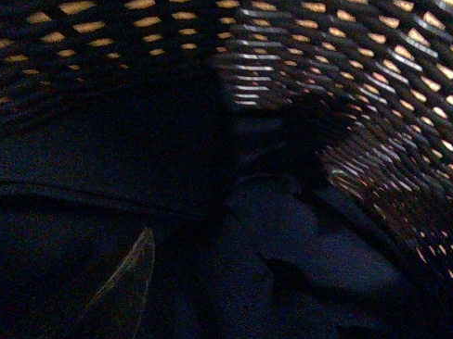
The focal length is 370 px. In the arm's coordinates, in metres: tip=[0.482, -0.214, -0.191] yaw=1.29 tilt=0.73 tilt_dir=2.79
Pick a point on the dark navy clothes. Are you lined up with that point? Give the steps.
Dark navy clothes: pixel (277, 240)
Spot straight below the gripper: (271, 231)
Error right in the image ~ 0.003 m
Error up in the image ~ -0.004 m
Image right, in the arm's axes = (cos(yaw), sin(yaw)) = (cos(1.29), sin(1.29)) = (0.277, 0.961)
Image up, in the arm's axes = (-sin(yaw), cos(yaw)) = (-0.961, 0.277)
Move = error right * image right + error up * image up = 0.003 * (0.277, 0.961) + (-0.004) * (-0.961, 0.277) = (0.005, 0.002) m
New position = tip + move = (0.482, -0.214) + (0.005, 0.002) = (0.487, -0.212) m
Length of the move = sqrt(0.005**2 + 0.002**2) = 0.005 m
Lined up (within 0.02 m)? 0.005 < 0.02, so yes
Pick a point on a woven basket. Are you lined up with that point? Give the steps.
Woven basket: pixel (387, 45)
Spot straight below the gripper: (271, 231)
Error right in the image ~ 0.035 m
Error up in the image ~ 0.066 m
Image right, in the arm's axes = (cos(yaw), sin(yaw)) = (cos(1.29), sin(1.29)) = (0.277, 0.961)
Image up, in the arm's axes = (-sin(yaw), cos(yaw)) = (-0.961, 0.277)
Move = error right * image right + error up * image up = 0.035 * (0.277, 0.961) + 0.066 * (-0.961, 0.277) = (-0.054, 0.052) m
New position = tip + move = (0.482, -0.214) + (-0.054, 0.052) = (0.428, -0.162) m
Length of the move = sqrt((-0.054)**2 + 0.052**2) = 0.075 m
Lined up (within 0.02 m)? 0.075 >= 0.02, so no
